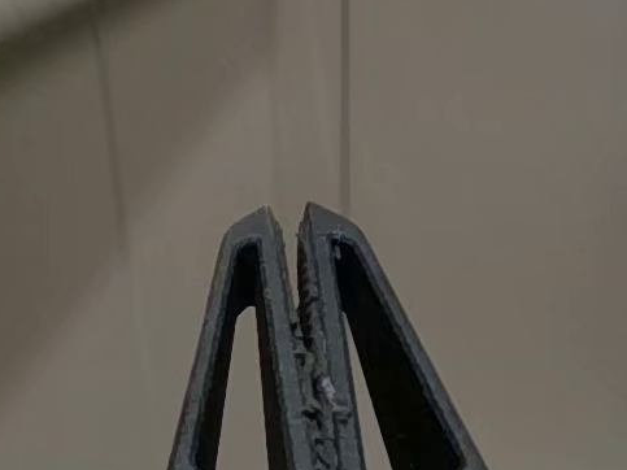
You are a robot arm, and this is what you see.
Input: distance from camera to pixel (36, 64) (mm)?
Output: About 360 mm.
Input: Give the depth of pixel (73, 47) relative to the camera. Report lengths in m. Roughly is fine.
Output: About 0.39 m.
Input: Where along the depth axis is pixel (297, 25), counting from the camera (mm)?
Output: About 781 mm.
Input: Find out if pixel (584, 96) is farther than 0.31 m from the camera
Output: Yep.
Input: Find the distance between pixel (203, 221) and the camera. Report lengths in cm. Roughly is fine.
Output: About 61 cm.
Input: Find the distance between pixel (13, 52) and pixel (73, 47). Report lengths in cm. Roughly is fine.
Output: About 6 cm.
